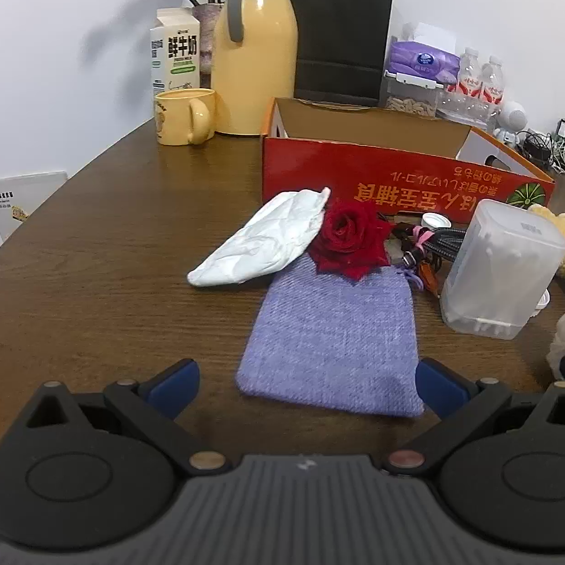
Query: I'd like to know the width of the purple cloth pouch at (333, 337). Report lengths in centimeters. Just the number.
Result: 9.8
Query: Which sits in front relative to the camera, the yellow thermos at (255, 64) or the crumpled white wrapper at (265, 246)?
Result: crumpled white wrapper
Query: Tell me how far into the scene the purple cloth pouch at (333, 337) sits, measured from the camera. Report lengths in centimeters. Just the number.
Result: 19.7
